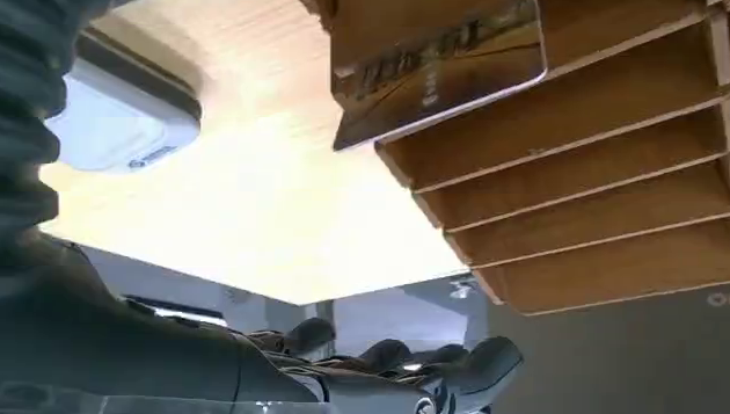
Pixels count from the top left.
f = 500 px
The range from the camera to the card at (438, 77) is one hundred twenty-five millimetres.
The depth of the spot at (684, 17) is one hundred twenty-eight millimetres.
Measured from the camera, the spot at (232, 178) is three hundred eighty-two millimetres away.
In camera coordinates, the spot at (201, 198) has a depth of four hundred ten millimetres.
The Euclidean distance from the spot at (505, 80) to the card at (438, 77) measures twenty-one millimetres.
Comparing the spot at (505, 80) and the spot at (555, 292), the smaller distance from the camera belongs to the spot at (505, 80).
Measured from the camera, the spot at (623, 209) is one hundred eighty-seven millimetres away.
